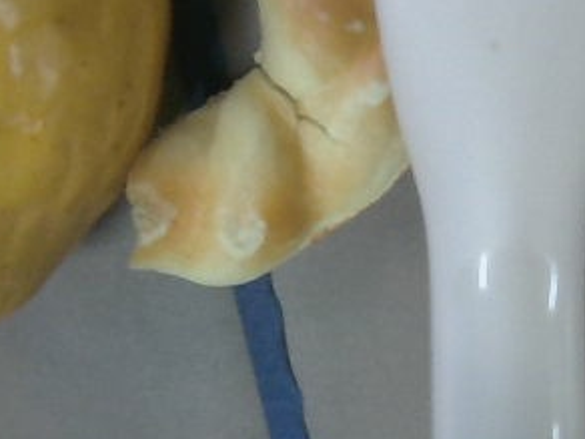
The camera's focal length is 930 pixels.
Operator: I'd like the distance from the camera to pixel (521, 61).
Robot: 11.9 cm.
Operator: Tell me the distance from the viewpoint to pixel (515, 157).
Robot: 12.2 cm.
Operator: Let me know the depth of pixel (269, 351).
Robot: 21.0 cm.
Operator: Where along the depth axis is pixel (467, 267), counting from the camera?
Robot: 12.6 cm.
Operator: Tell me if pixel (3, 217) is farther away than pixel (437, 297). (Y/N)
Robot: Y.
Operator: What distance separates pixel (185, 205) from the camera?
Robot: 16.7 cm.
